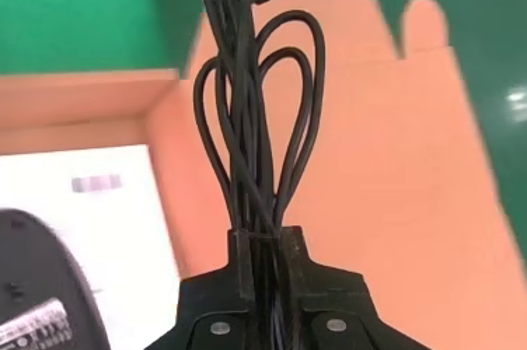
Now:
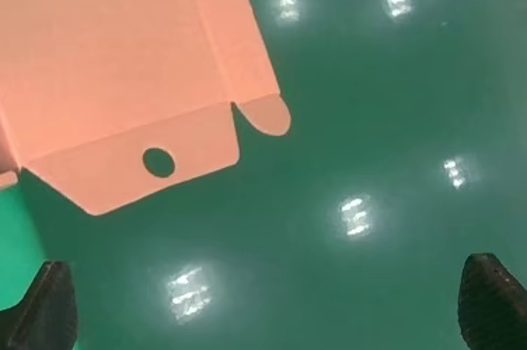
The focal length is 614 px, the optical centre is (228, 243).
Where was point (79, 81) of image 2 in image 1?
out of view
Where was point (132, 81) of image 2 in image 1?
out of view
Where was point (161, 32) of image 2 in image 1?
[434, 301]
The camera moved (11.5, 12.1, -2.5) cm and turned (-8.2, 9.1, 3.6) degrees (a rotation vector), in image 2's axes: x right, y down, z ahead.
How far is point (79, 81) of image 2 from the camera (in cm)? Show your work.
Match in image 1: out of view, so can't triangulate
Depth by eye: about 38.4 cm
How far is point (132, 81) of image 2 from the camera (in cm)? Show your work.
Match in image 1: out of view, so can't triangulate
Depth by eye: about 40.8 cm
